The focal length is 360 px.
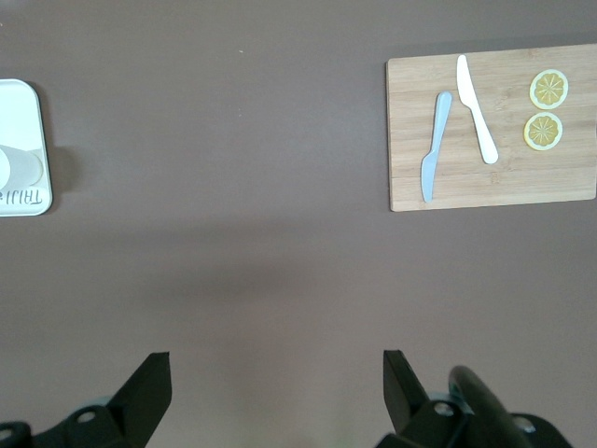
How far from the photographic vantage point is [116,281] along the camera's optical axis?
629 millimetres

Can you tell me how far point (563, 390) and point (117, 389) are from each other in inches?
32.01

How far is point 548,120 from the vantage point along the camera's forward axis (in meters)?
0.572

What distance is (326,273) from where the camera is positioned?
621 mm

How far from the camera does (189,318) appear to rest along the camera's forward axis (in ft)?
2.088

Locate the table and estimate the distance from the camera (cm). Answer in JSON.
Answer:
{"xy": [276, 374], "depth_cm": 65.0}

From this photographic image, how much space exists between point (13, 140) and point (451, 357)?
83.3cm

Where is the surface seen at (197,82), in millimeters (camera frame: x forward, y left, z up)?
(579, 166, 230)

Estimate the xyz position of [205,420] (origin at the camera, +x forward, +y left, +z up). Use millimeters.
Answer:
(665, 176, -362)

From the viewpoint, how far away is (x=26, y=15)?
22.32 inches

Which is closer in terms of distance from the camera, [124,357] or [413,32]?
[413,32]

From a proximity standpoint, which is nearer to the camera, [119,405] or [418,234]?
[119,405]

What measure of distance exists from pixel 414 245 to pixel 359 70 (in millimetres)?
300

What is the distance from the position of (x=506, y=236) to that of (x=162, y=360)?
614mm

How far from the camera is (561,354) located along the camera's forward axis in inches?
25.04

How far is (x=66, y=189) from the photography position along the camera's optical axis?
23.91 inches

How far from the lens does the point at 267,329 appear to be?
2.091ft

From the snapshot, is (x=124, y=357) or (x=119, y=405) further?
(x=124, y=357)
